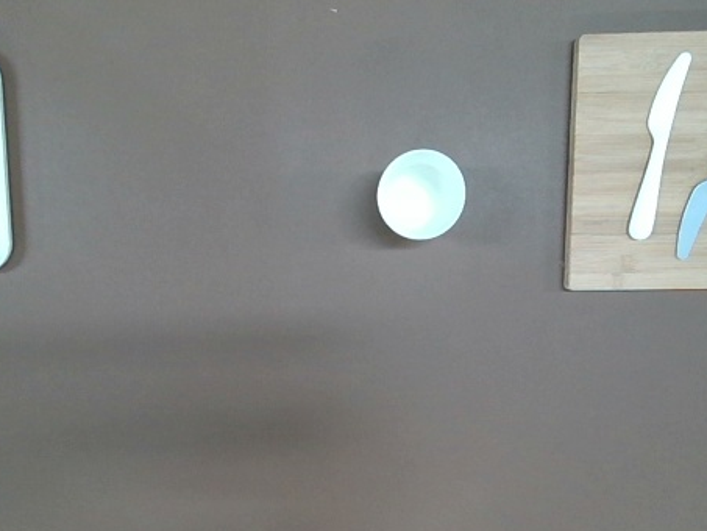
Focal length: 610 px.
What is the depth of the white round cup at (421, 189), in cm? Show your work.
Real size ≈ 7.9 cm
Edges: (421, 149), (421, 239)
Size in pixels = 239 - 149 = 90 px
Distance = focal length × real size / size in pixels = 610 × 7.9 / 90 = 53.5 cm
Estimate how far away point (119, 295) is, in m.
0.623
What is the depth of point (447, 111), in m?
0.583
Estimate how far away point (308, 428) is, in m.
0.643
